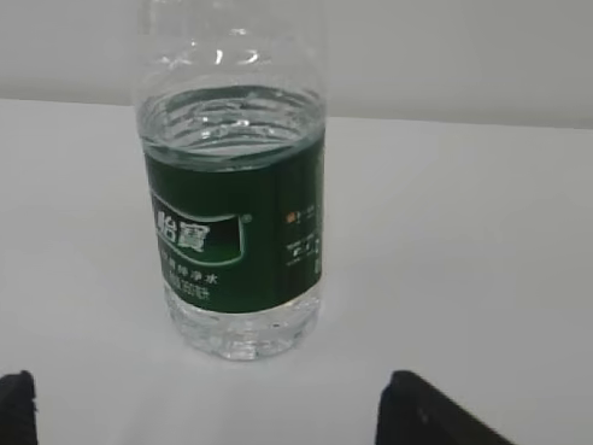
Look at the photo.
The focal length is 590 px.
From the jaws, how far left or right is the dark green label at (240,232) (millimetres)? right: 13 mm
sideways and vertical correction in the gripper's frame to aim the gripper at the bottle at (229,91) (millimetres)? right: 9 mm, then up: 49 mm
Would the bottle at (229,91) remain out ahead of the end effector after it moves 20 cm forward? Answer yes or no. no
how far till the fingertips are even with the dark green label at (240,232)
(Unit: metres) around 0.07 m
